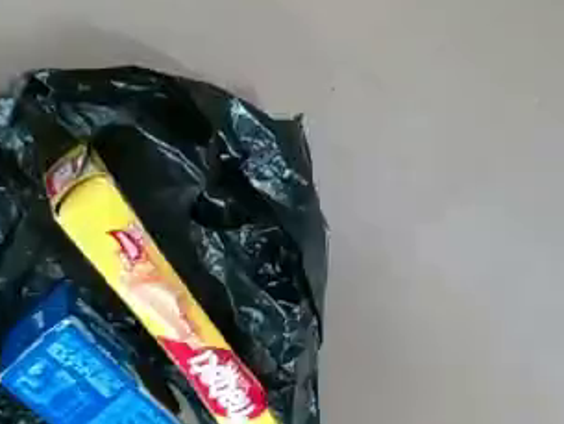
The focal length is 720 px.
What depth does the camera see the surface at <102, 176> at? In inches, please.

14.1 in

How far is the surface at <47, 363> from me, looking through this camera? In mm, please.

408 mm

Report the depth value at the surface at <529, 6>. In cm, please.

50.2 cm

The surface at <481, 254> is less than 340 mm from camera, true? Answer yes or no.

no

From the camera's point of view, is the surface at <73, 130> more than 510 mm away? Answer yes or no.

no

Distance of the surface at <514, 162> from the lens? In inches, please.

21.2 in

